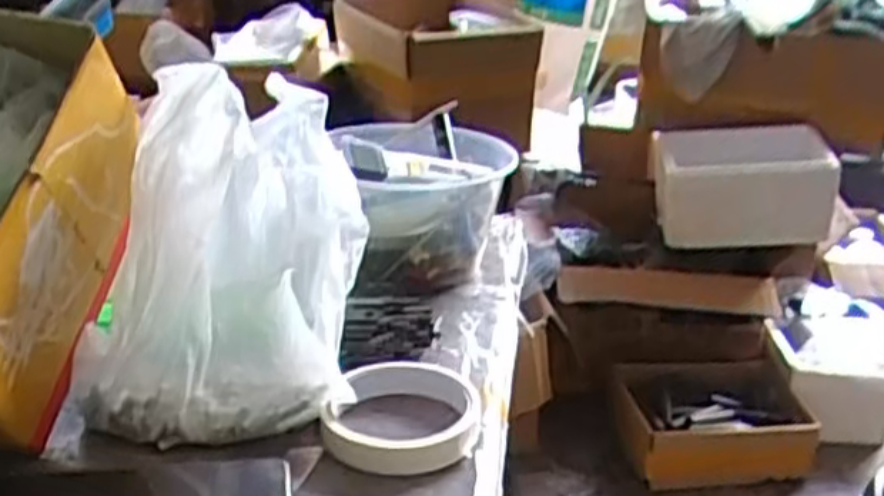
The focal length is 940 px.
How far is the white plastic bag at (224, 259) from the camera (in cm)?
52.6
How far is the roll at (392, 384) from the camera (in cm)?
51.1
